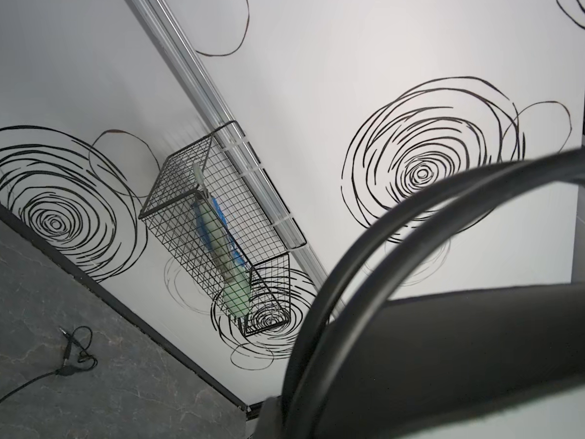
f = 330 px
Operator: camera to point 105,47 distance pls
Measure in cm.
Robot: about 46.8 cm
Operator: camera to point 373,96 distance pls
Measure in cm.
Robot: about 51.5 cm
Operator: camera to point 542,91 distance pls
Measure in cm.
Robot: about 51.7 cm
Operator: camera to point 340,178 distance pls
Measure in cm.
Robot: about 59.6 cm
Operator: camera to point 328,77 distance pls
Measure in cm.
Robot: about 49.7 cm
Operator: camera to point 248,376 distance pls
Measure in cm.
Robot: about 94.4 cm
